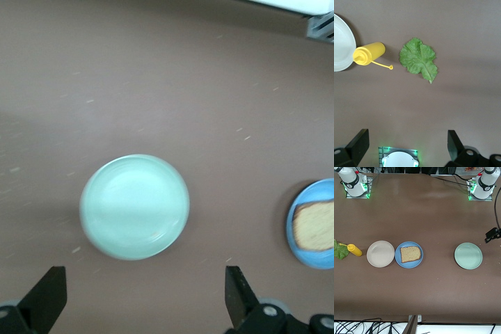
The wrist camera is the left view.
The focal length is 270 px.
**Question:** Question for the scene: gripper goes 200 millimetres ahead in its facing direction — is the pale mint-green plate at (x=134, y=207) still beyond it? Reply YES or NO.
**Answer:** YES

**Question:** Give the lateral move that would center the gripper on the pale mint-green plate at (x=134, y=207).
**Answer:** 4.7 centimetres left

